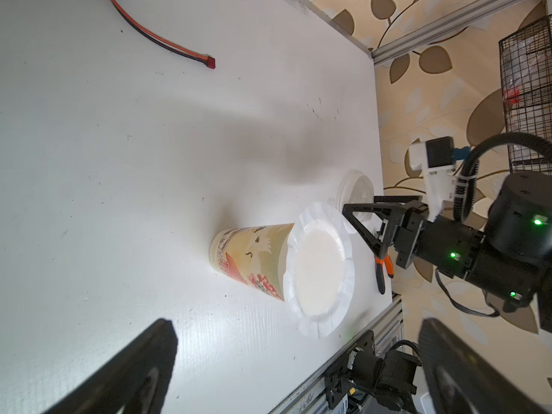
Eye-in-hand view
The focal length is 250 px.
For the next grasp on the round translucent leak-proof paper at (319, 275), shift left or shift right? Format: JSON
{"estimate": "right"}
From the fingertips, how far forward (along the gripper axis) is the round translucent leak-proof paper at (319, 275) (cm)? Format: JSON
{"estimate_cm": 11.8}
